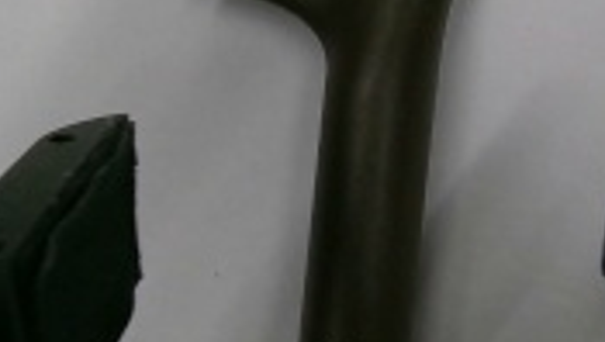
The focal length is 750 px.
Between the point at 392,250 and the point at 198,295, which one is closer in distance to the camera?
the point at 392,250

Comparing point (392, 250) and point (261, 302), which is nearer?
point (392, 250)

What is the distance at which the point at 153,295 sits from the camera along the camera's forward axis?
0.482ft

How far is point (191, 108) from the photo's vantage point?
143 mm

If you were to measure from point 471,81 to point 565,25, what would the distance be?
18 millimetres

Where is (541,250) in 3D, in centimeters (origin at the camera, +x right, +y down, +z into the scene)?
(4.1, 1.4, 12.9)

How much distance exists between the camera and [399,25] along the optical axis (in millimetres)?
122

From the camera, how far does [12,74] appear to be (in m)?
0.152

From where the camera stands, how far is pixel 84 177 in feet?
0.284

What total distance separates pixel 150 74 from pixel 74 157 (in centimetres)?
5.9

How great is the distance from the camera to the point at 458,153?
0.431ft

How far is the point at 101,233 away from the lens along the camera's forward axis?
88 millimetres

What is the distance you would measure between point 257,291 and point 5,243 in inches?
2.95

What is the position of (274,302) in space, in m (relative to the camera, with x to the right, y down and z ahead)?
(-0.005, 0.025, 0.141)

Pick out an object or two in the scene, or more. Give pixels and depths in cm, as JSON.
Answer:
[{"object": "dark brown comb", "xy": [378, 146], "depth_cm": 12.2}]

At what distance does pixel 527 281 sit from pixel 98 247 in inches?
3.01

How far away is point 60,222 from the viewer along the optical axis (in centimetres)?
7.8
